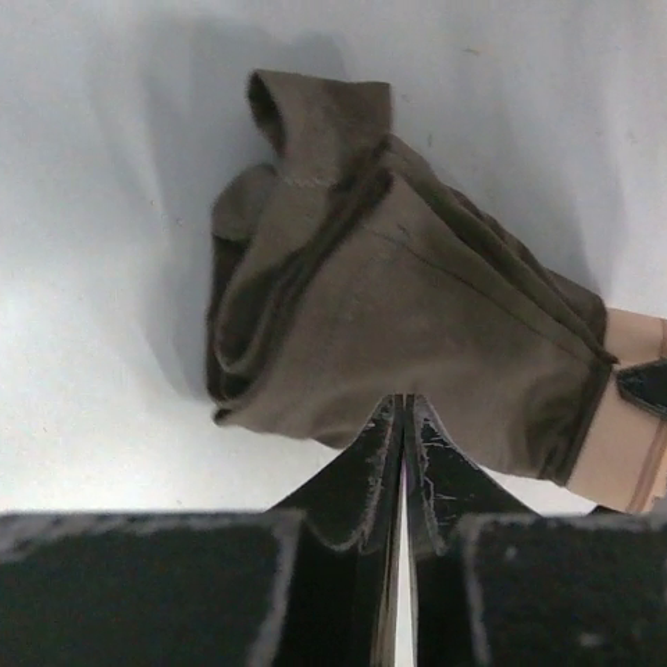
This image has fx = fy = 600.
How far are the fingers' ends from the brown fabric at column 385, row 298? 6.1 centimetres
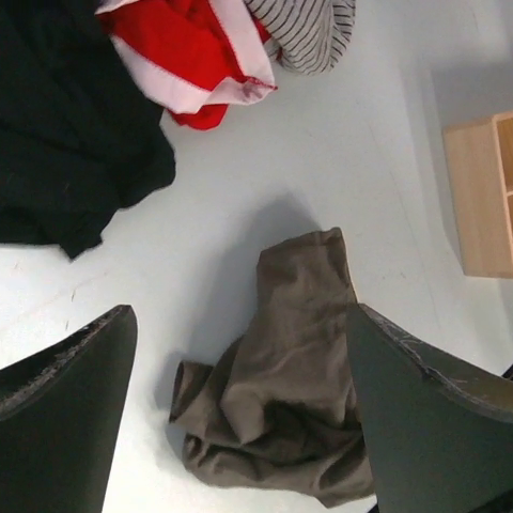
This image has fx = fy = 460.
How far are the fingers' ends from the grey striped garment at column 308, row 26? 23.5 centimetres
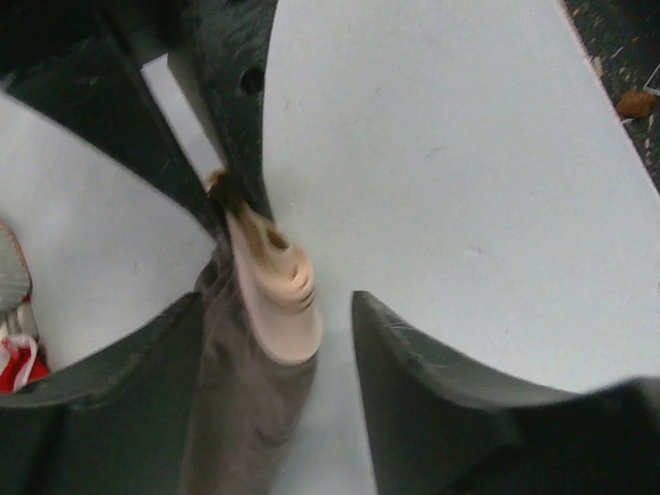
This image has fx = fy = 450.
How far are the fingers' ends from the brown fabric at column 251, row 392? 5.3 centimetres
